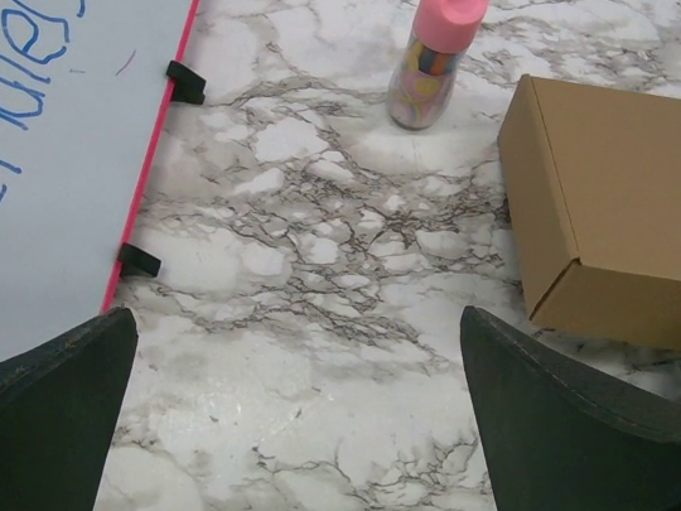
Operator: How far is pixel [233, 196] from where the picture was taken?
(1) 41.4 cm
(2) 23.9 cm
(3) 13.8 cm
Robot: 1
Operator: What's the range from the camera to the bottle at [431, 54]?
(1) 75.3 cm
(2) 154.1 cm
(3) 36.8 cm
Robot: 3
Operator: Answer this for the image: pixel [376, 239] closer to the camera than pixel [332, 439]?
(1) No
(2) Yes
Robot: 1
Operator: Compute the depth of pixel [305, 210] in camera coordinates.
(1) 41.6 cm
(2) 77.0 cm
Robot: 1
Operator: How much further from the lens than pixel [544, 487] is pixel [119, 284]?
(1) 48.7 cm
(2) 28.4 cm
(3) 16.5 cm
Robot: 2
